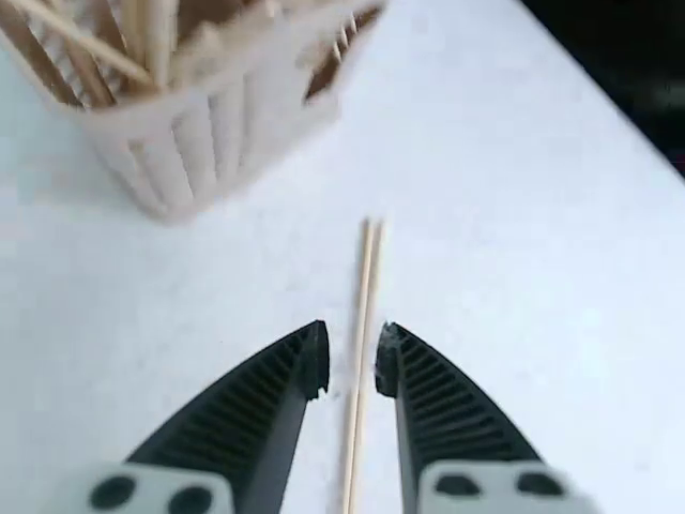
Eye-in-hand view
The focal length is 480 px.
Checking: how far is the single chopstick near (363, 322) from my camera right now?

12 in or so.

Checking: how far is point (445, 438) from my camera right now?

3 in or so.

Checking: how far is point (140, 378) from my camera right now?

11 in or so.

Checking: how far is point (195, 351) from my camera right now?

11 in or so.

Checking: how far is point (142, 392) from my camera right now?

11 in or so.

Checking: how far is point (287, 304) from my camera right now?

12 in or so.

